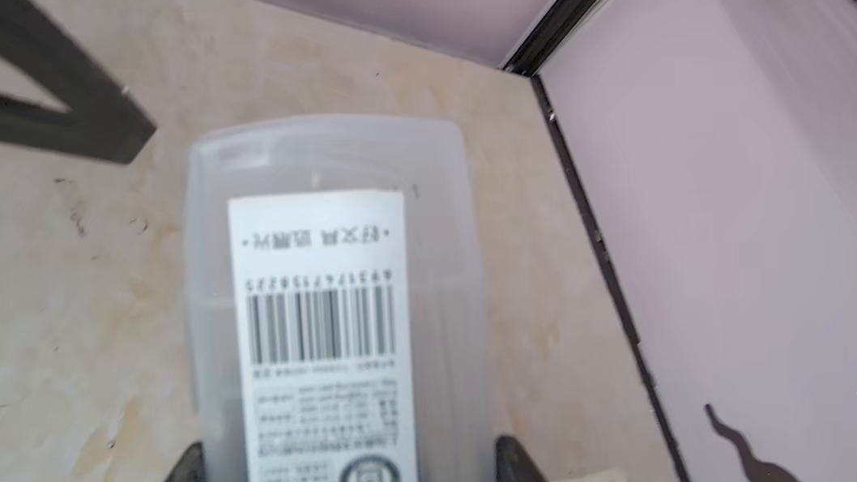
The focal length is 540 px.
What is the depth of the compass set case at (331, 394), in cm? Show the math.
Real span ≈ 4.3 cm
Edge pixels: (194, 402), (491, 386)
Span in the image = √((491 − 194)² + (402 − 386)²) = 297 px
Distance from the camera = focal length × real span / span in the image = 540 × 4.3 / 297 = 7.8 cm
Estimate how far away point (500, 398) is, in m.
0.454
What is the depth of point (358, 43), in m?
0.642
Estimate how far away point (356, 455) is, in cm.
7.5
